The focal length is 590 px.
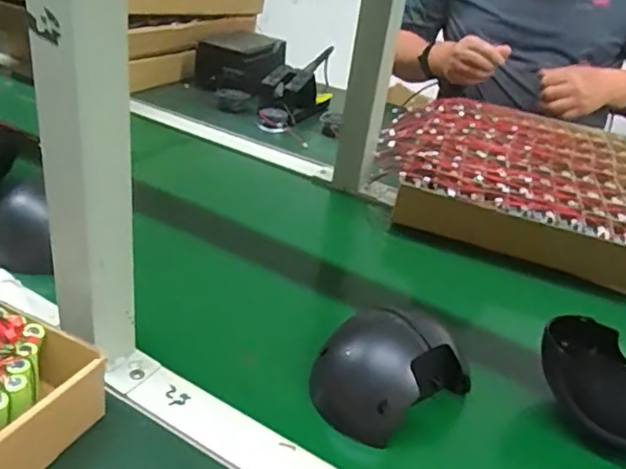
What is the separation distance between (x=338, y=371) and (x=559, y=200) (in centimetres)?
41.2

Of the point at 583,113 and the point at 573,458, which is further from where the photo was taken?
the point at 583,113

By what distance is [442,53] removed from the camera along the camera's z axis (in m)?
1.127

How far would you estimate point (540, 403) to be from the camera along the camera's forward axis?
51.6cm

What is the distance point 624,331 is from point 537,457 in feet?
0.784

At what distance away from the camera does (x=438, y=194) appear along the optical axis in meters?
0.694

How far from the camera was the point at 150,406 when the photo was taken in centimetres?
42.9

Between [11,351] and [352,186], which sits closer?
[11,351]

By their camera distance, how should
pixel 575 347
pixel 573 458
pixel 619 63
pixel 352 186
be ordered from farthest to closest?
1. pixel 619 63
2. pixel 352 186
3. pixel 573 458
4. pixel 575 347

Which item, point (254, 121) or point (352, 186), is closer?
point (352, 186)

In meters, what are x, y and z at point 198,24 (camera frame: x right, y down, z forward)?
(-0.219, -0.404, 1.126)

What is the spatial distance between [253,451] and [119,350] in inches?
5.25

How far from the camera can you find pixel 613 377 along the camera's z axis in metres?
0.440

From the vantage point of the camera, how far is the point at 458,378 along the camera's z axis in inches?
18.54

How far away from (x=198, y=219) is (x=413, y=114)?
451mm

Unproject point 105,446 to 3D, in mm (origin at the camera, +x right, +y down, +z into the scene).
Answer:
(-140, 143, 394)

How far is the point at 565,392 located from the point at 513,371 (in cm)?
7.6

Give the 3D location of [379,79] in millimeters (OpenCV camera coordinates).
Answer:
(82, -191, 733)

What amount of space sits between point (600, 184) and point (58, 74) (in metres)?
0.700

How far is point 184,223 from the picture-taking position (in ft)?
2.211

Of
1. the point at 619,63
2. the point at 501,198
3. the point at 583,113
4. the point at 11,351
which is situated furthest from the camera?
the point at 619,63

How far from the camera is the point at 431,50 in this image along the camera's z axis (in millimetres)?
1174

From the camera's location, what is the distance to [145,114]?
3.205ft
